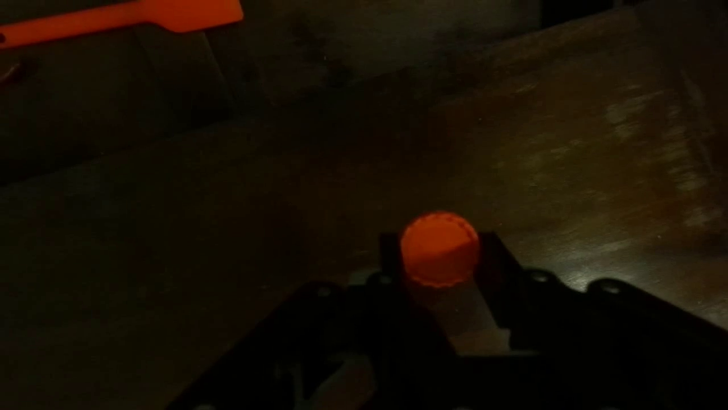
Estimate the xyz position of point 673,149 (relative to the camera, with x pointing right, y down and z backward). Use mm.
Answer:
(252, -47, -342)

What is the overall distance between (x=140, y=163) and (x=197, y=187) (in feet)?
0.174

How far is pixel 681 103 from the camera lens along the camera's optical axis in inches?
13.62

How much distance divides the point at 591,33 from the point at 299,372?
0.382 metres

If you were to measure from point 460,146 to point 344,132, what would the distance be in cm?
9.8

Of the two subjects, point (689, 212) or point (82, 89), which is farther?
point (82, 89)

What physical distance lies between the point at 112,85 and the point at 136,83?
25 mm

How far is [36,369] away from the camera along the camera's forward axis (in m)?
0.338

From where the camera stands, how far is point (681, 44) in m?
0.357

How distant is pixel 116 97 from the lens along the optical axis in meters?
0.459

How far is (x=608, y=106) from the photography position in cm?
34.8

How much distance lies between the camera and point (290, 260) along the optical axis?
0.340 meters

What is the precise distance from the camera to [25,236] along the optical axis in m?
0.347

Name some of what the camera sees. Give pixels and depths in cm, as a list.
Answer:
- orange block (440, 245): 16.5 cm

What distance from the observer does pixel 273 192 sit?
1.131ft

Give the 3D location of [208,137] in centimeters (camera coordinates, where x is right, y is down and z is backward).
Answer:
(-13.2, -5.8, -35.0)

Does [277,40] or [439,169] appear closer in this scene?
[439,169]
